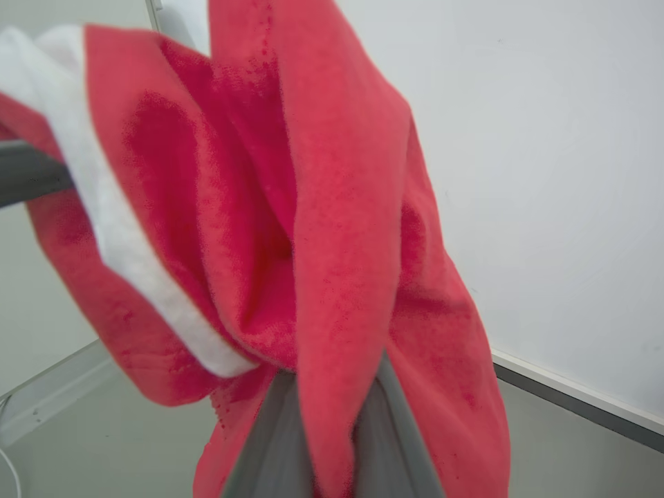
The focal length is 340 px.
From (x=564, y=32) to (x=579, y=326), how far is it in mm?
363

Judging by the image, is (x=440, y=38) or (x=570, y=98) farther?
(x=440, y=38)

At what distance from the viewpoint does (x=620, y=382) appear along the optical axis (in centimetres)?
43.8

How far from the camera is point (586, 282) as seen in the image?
423mm

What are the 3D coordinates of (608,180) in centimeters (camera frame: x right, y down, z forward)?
(31.5, -7.9, 37.4)

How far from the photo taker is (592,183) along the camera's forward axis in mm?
384

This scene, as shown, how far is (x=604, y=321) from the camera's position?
16.73 inches

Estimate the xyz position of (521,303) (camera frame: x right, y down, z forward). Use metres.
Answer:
(0.282, 0.080, 0.487)

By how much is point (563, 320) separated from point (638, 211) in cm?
17.2

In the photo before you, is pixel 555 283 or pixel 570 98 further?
pixel 555 283

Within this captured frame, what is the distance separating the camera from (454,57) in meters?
0.43

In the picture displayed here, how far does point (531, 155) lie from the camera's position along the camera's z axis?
16.31 inches

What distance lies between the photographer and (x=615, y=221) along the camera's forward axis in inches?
15.04

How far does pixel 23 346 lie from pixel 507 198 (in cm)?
80.9

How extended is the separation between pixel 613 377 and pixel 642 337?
0.262ft

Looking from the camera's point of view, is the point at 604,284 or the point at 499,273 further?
the point at 499,273

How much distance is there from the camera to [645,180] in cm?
35.2

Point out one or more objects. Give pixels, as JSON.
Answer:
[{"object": "cloth", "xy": [315, 242]}]
